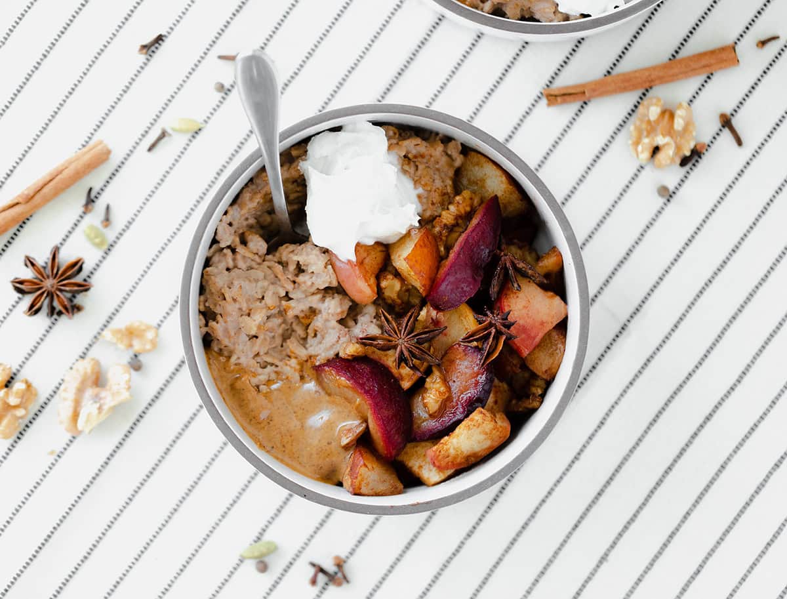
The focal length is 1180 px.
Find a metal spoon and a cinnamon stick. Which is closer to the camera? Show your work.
Metal spoon: at (267, 133), depth: about 41.1 cm
Cinnamon stick: at (646, 77), depth: about 49.0 cm
Depths: 41.1 < 49.0
Closer: metal spoon
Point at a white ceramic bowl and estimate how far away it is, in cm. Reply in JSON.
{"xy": [545, 239], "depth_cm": 46.1}
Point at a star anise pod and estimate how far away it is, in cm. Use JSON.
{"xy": [404, 340], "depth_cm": 44.7}
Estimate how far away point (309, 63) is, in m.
0.488
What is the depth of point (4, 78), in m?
0.491
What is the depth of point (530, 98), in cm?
49.2
